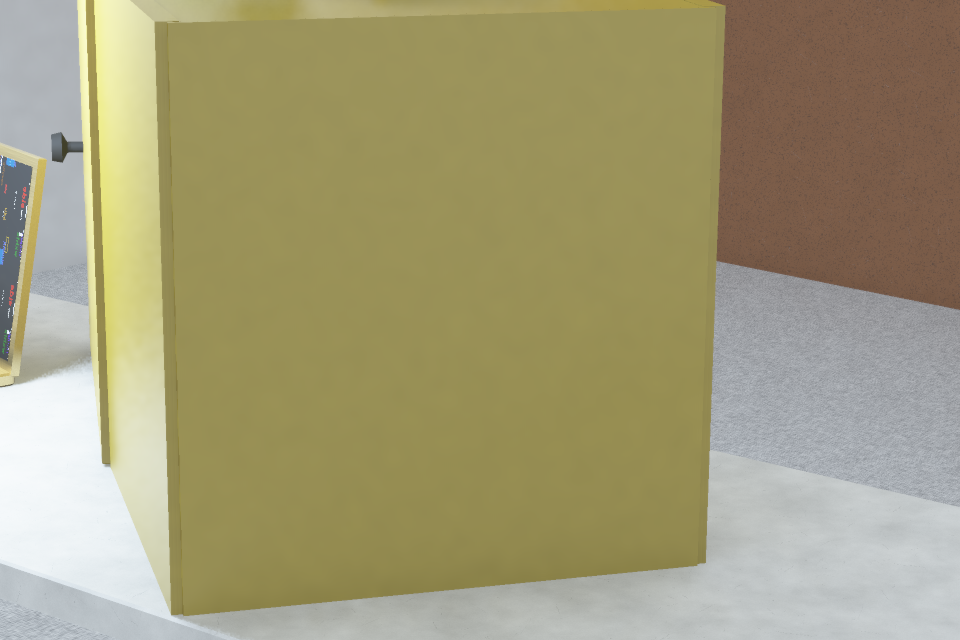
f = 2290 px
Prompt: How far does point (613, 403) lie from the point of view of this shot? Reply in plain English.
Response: I'd say 1.5 m.

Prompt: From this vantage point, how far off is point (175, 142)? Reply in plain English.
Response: 1.4 m from the camera.

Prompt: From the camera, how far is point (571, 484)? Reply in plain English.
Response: Approximately 1.6 m.

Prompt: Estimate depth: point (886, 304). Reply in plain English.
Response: Close to 5.5 m.

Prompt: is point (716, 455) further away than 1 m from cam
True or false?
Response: True

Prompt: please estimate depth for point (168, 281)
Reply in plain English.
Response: Estimated at 1.4 m.

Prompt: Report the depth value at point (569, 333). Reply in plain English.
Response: Point (569, 333) sits about 1.5 m away.

